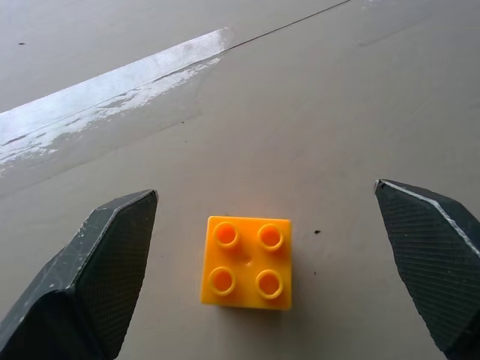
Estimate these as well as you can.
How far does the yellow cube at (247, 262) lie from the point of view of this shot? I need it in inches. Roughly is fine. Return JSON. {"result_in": 4}
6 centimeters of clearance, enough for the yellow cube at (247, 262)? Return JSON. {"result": true}
